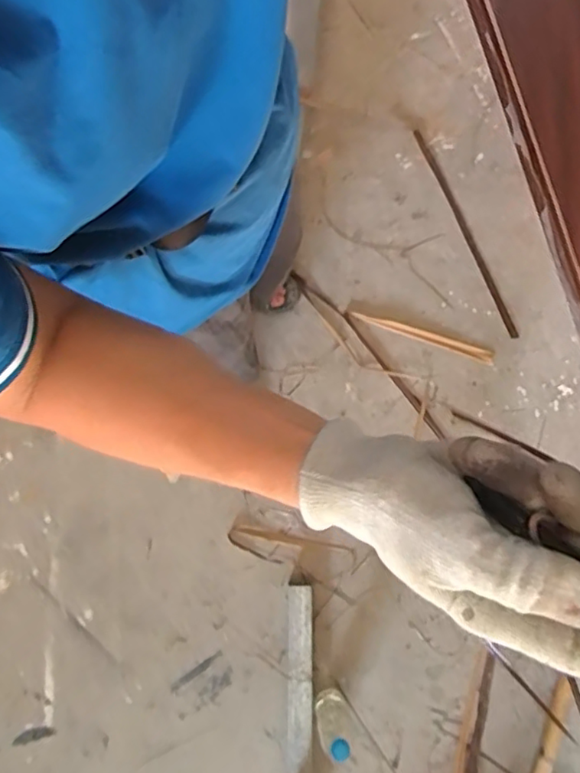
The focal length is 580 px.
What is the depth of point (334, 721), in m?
1.003
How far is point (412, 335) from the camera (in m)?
1.268
